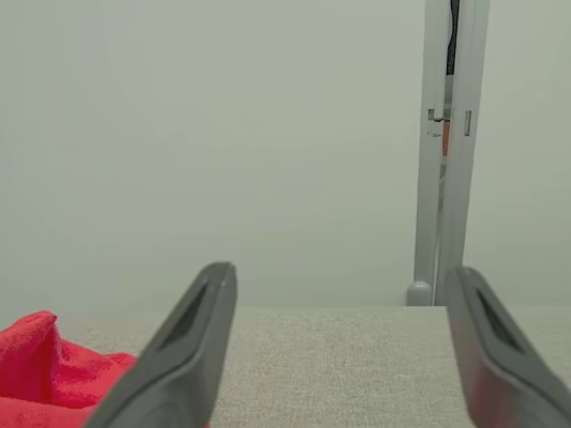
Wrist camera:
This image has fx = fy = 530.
What's the distance from my viewpoint to the point at (492, 82)? Don't use digits.

seventy-one centimetres

What's the distance from my viewpoint to the point at (113, 212)? Don't use digits.

eighty-one centimetres

What's the distance from my viewpoint to the point at (93, 324)? Don't use digits.

fifty centimetres

What's the distance from my viewpoint to the point at (263, 363)? Don't use digits.

forty centimetres

What's the distance from my viewpoint to the point at (561, 71)? Don't use digits.

seventy centimetres

What's the distance from my viewpoint to the point at (455, 108)? Don't use digits.

seventy-two centimetres

